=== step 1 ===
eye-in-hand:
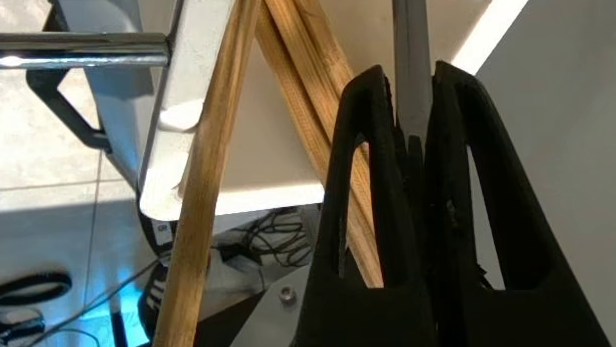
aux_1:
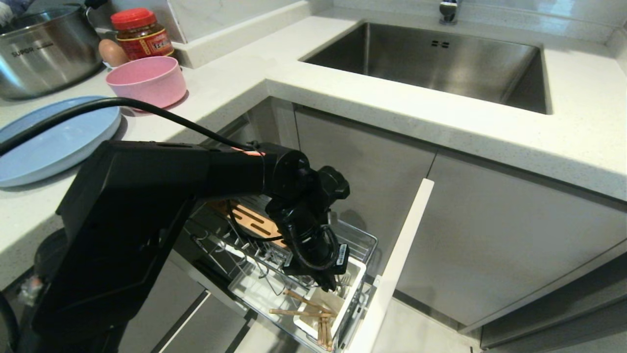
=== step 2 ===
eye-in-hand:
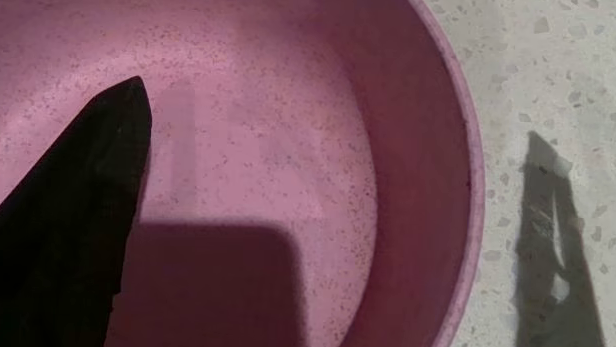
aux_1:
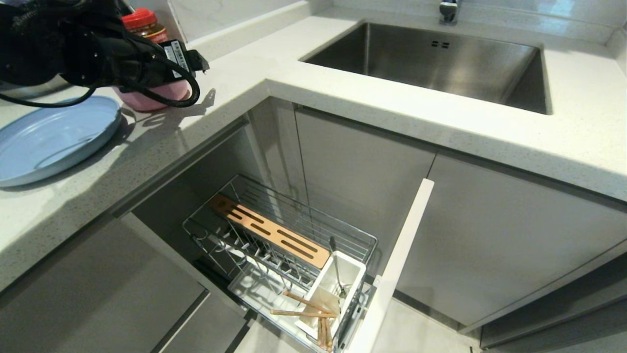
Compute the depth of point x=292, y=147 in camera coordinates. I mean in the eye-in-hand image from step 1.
195 mm.
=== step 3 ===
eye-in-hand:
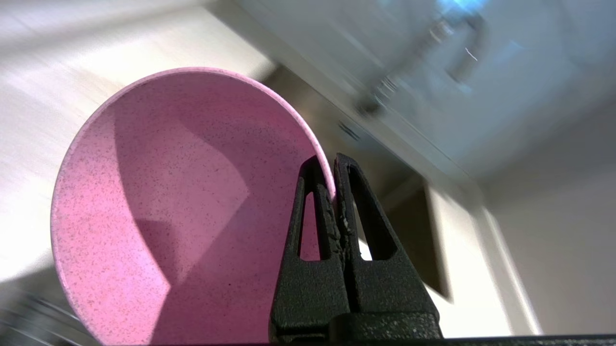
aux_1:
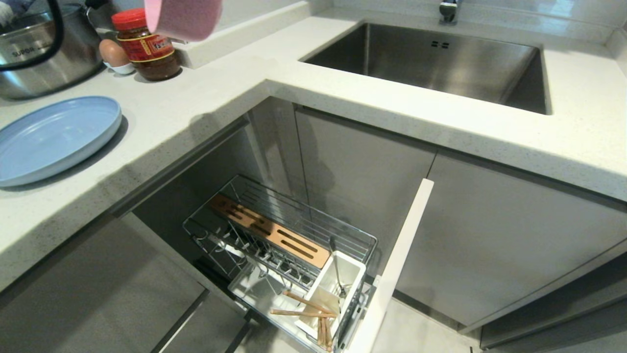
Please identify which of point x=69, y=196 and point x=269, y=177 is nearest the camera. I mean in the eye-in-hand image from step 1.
Point x=269, y=177.
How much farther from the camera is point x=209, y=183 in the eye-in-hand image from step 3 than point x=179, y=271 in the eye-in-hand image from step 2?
24 mm.
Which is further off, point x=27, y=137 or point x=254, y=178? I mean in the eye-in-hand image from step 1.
Point x=27, y=137.
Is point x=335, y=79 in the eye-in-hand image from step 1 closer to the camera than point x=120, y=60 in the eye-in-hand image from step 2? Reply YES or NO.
NO.
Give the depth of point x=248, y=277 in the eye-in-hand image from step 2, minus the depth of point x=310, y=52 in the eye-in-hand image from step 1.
-44 mm.
